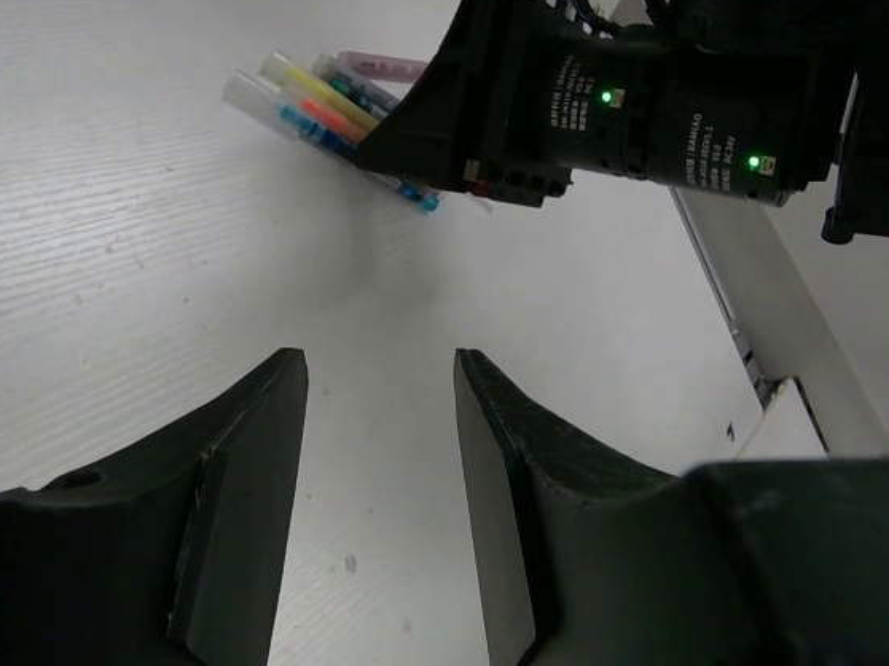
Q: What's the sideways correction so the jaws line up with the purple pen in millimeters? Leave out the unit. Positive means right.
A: -10
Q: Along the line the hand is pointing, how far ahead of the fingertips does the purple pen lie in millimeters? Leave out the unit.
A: 268
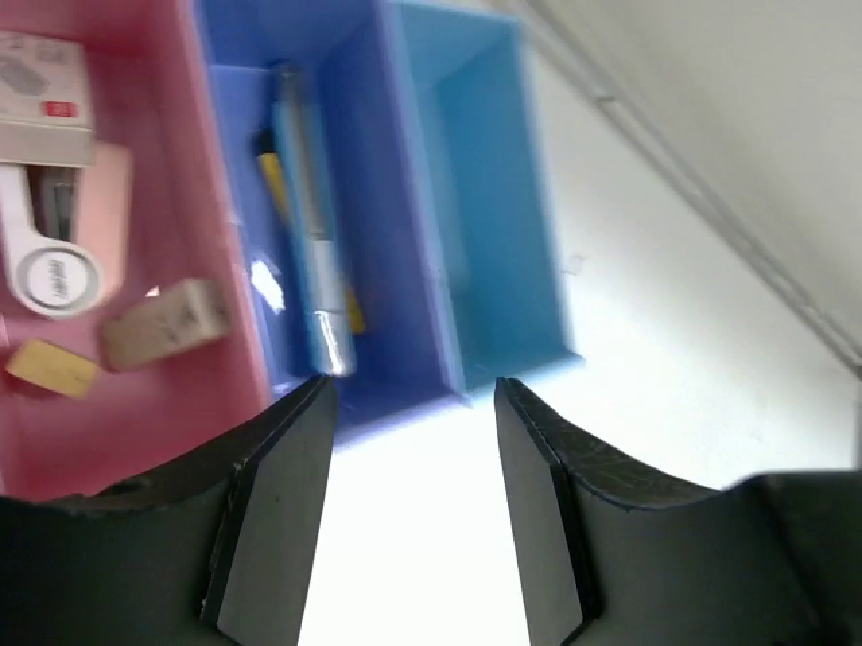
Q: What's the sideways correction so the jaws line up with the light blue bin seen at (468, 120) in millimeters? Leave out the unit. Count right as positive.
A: +24
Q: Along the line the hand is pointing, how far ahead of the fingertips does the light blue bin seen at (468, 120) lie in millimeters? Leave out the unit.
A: 181
